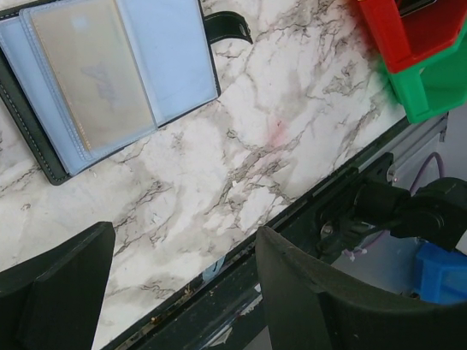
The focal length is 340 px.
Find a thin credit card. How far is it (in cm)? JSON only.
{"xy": [82, 34], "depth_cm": 20.3}
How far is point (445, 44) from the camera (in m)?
0.382
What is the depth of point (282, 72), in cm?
33.9
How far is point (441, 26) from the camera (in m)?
0.393
